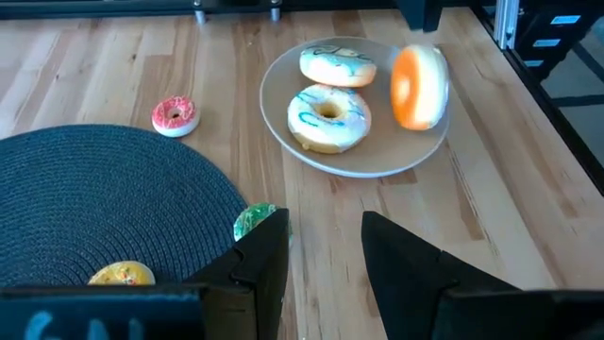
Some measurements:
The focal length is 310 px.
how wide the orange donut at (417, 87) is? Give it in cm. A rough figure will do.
Roughly 6 cm
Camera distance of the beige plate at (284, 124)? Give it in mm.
Roughly 315 mm
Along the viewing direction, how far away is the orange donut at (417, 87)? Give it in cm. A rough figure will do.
Roughly 29 cm
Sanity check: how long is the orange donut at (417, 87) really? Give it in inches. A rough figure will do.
Roughly 3 in
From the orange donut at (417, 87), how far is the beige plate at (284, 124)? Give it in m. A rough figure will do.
Roughly 0.13 m
